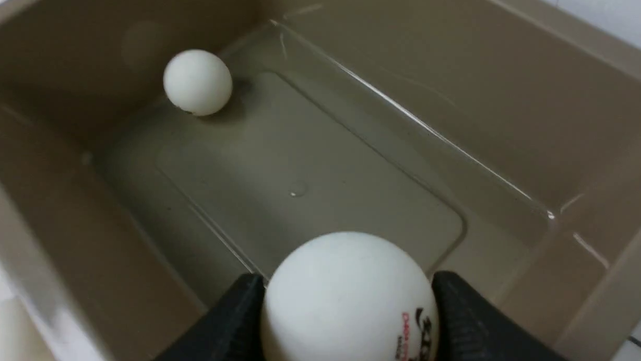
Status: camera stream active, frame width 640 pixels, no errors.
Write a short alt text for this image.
Close-up view from a gripper working at an open container with round white objects.

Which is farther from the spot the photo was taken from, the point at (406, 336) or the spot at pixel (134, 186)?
the spot at pixel (134, 186)

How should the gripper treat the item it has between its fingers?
Keep a steady, gentle grip so it doesn't slip out and roll away.

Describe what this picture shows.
A gripper with dark fingers holds a white ball with red marks over a brownish bin, with another white ball lying in a corner of the bin.

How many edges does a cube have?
Twelve edges

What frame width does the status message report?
It reports a frame width of 640 pixels.

